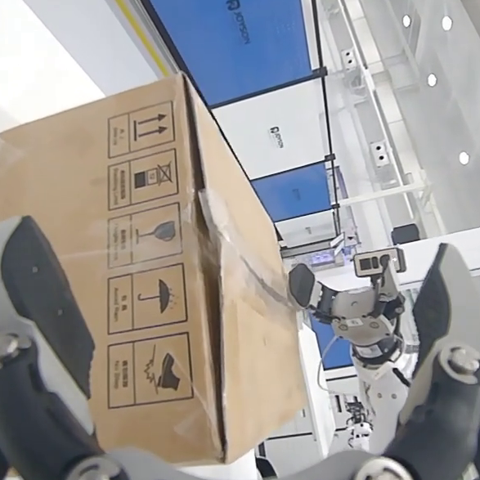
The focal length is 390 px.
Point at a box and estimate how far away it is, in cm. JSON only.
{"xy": [159, 231], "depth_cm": 22.3}
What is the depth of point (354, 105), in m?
6.990
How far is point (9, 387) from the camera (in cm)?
6.7
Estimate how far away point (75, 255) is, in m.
0.232
